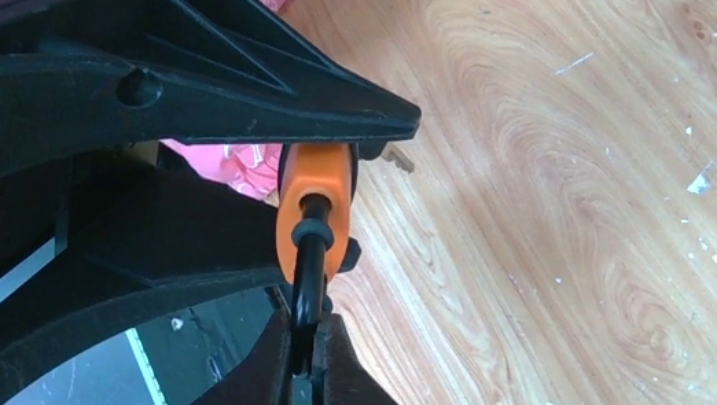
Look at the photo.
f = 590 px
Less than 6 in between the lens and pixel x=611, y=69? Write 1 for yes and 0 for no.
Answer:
0
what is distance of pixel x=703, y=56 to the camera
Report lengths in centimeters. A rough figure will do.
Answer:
Around 32 cm
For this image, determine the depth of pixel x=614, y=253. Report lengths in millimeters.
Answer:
Around 325 mm
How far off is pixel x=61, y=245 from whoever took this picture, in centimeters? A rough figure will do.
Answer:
Around 16 cm
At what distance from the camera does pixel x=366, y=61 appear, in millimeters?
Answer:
Around 399 mm
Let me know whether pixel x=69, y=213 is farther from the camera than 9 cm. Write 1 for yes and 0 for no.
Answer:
1
